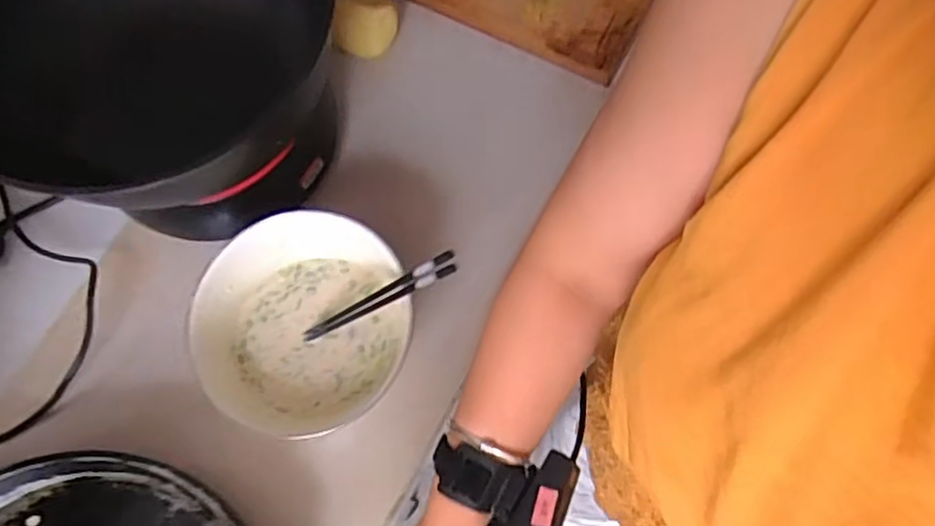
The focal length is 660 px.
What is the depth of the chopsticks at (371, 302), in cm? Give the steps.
Edge pixels: (304, 341), (455, 259)
True span ≈ 15.8 cm
Span in pixels = √((455 − 304)² + (341 − 259)²) = 172 px
Distance from the camera = focal length × true span / span in pixels = 660 × 15.8 / 172 = 60.6 cm
